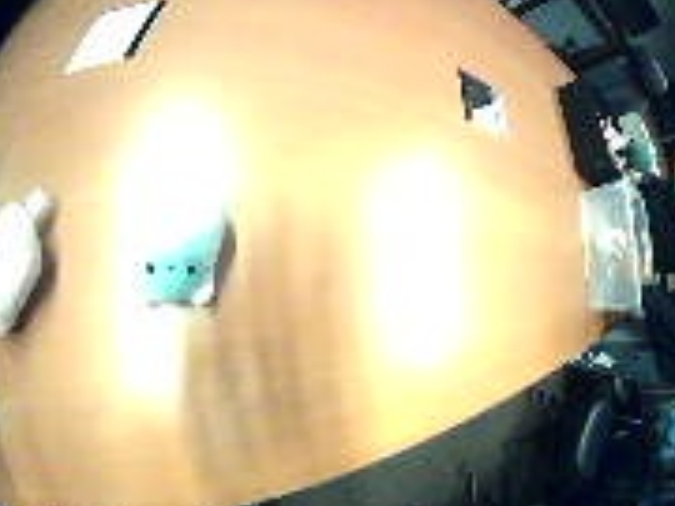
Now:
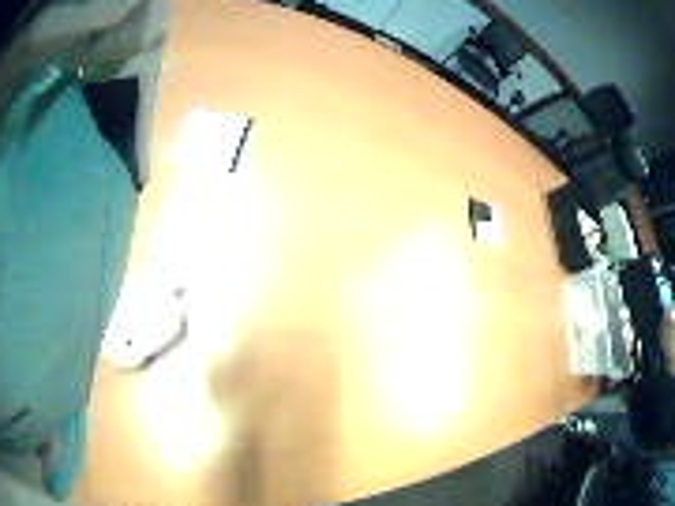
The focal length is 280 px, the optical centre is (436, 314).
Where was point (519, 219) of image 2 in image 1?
[525, 108]
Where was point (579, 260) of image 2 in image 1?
[597, 171]
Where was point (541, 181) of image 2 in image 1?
[548, 73]
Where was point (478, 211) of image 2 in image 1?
[473, 93]
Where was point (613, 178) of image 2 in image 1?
[624, 90]
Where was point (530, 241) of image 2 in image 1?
[540, 137]
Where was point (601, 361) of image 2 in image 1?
[623, 295]
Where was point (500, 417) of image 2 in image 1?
[507, 360]
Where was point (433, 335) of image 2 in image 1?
[412, 248]
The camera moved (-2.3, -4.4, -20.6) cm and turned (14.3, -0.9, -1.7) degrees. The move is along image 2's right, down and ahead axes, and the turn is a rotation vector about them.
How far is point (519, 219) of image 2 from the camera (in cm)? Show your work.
Same point in image 1: (525, 108)
Lens distortion: too large to triangulate
Depth: about 104.6 cm
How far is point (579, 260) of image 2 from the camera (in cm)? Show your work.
Same point in image 1: (597, 171)
Lens distortion: too large to triangulate
Depth: about 109.9 cm
